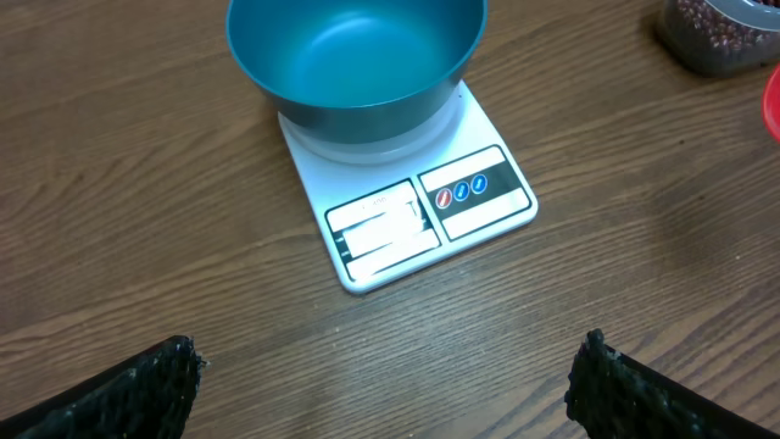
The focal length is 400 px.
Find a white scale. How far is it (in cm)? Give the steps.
Position in the image: (418, 194)
Endpoints: (313, 208), (497, 133)
Size in pixels = sqrt((497 - 313)^2 + (208 - 133)^2) = 199 px
True size: about 15.0 cm
Depth = focal length * true size / size in pixels = 400 * 15.0 / 199 = 30.2 cm
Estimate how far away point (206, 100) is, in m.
0.36
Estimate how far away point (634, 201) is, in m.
0.30
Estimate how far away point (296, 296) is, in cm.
28.0
